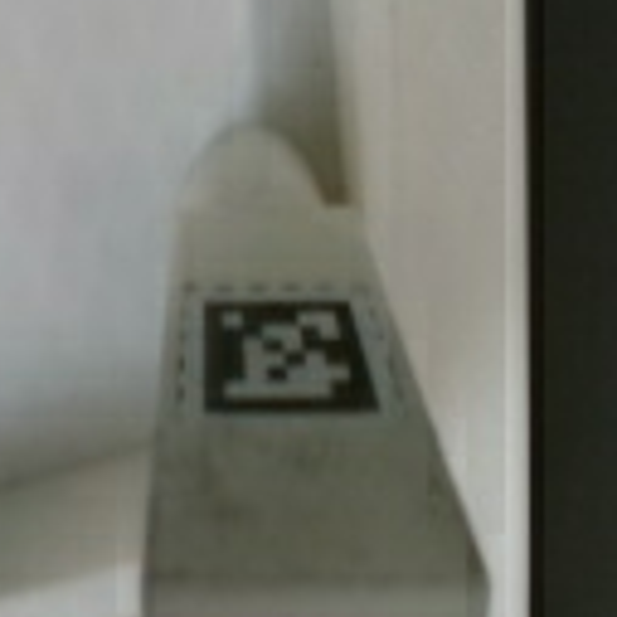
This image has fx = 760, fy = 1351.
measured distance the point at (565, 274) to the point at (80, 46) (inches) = 4.1
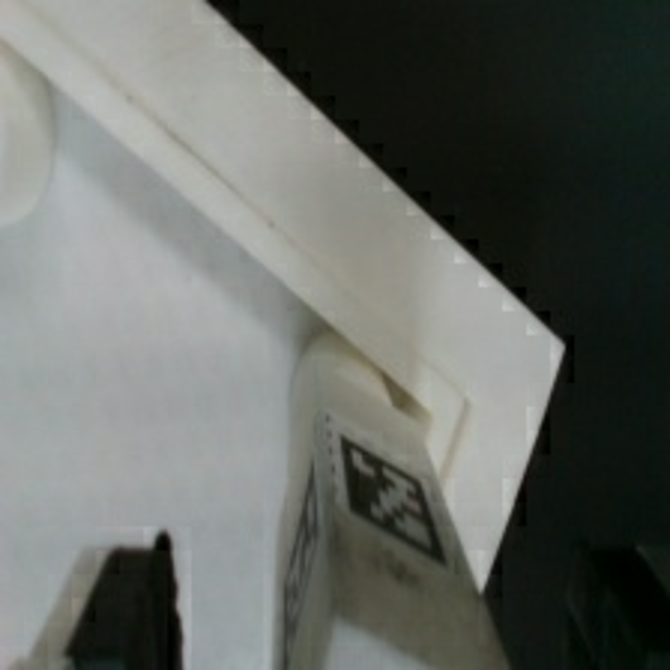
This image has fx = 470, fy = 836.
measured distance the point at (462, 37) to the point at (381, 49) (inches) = 1.0
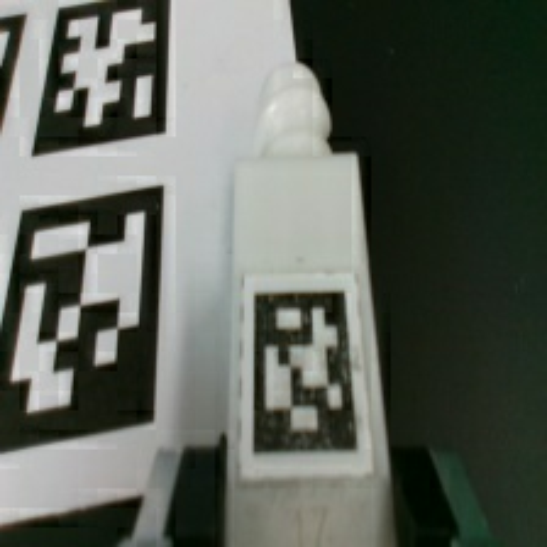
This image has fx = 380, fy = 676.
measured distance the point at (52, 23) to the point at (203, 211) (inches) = 3.5
